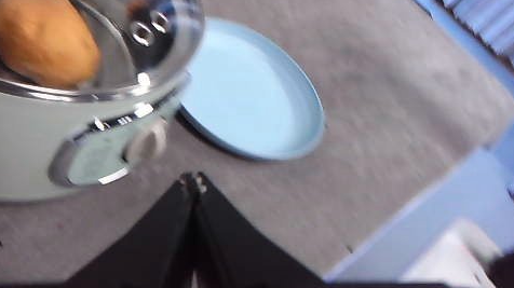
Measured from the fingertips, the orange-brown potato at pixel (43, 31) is 24.7 centimeters away.
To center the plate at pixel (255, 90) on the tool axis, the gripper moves 7.3 centimeters to the right and 12.7 centimeters down.
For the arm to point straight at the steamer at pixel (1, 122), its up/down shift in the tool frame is 3.9 centimeters down.
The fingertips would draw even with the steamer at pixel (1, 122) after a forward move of 13.1 centimeters.
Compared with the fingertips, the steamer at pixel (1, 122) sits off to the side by 10.4 centimeters to the left.
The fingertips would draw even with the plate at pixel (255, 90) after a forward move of 41.8 centimeters.
